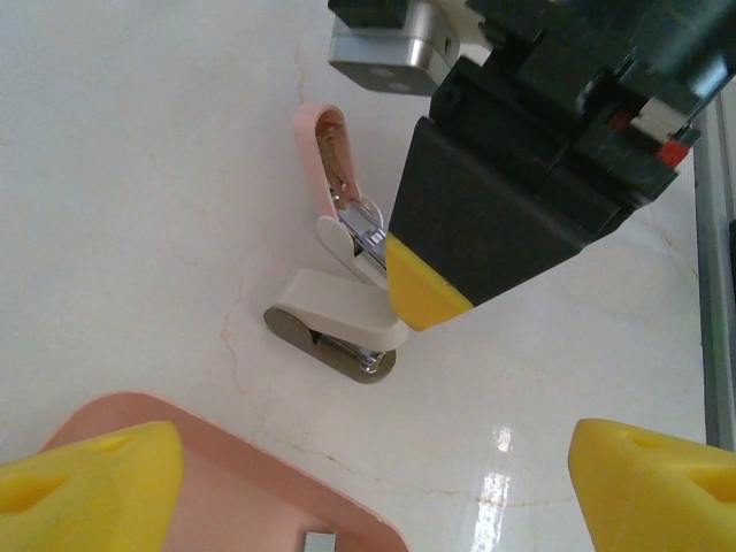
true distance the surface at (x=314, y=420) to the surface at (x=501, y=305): 5 inches
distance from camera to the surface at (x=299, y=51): 13 inches
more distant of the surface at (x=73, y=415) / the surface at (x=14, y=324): the surface at (x=14, y=324)
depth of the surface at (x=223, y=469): 7 inches
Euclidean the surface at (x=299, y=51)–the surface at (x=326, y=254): 7 inches
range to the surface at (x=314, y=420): 8 inches
